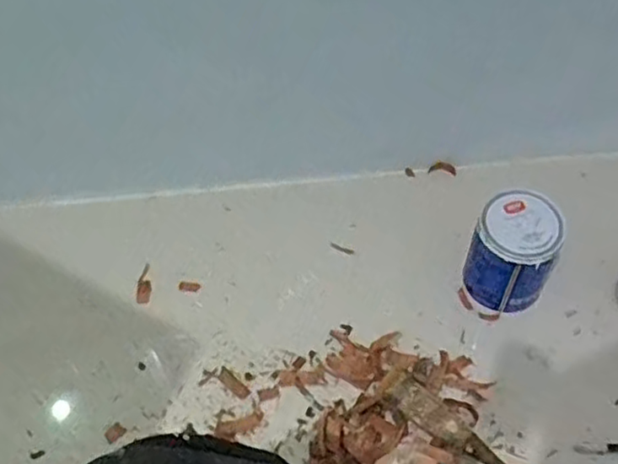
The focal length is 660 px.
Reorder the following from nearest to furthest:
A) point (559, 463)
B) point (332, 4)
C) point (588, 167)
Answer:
point (559, 463), point (332, 4), point (588, 167)

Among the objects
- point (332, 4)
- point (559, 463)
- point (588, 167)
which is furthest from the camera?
point (588, 167)

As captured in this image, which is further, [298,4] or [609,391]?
[298,4]

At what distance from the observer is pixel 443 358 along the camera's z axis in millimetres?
824

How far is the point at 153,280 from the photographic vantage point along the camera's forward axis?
910 millimetres

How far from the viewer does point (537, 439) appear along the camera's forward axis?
77.1cm

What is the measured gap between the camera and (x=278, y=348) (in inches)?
33.25

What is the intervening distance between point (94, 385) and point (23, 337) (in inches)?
5.02

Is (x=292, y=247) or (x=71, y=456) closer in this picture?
(x=71, y=456)

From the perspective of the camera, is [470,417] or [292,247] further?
[292,247]

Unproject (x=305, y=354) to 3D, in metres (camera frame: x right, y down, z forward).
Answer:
(-0.004, 0.156, 0.838)

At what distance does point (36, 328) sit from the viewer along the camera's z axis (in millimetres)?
873

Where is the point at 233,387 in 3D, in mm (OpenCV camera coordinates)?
(-93, 192, 815)

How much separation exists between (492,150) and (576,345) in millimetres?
352

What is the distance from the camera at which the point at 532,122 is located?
36.73 inches

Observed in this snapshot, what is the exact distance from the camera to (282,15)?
93.4 cm

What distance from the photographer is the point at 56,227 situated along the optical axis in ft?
3.015

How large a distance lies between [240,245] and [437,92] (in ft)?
1.154

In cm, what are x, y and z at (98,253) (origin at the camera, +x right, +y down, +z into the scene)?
(-28.7, 2.9, 91.2)

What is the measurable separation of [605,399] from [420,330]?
0.242 m

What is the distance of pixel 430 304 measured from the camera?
2.877 ft

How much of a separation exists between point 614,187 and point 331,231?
489 millimetres

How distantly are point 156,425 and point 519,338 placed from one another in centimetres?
47.0
